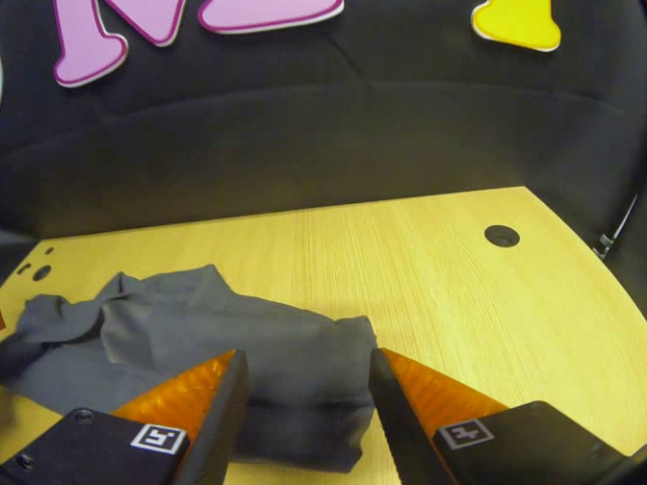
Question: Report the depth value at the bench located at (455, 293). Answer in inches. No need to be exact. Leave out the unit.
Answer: 13

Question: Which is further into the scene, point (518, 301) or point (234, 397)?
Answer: point (518, 301)

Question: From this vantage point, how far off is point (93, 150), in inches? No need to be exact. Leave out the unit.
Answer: 13

